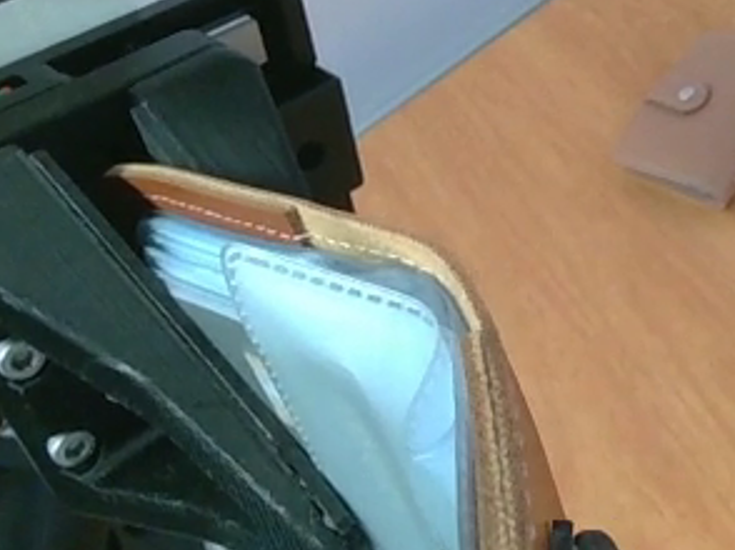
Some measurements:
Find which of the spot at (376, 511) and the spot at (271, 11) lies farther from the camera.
the spot at (271, 11)
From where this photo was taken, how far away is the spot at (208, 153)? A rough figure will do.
approximately 15 cm
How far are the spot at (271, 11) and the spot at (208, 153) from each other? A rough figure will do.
approximately 5 cm
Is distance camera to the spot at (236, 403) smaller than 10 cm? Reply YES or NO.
NO
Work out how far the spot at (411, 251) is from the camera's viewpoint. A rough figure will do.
approximately 10 cm
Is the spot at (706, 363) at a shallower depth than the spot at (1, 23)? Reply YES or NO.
NO
